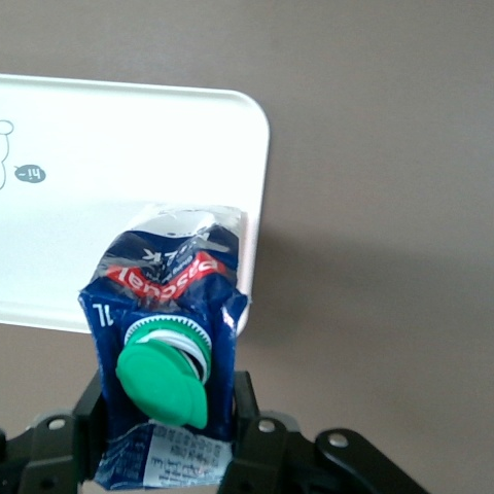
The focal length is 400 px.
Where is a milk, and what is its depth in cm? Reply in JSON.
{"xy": [168, 309], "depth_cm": 13.2}
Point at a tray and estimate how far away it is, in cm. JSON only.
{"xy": [75, 135], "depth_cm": 33.4}
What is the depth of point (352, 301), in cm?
35.5
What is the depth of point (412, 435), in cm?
38.4
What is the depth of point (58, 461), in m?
0.097
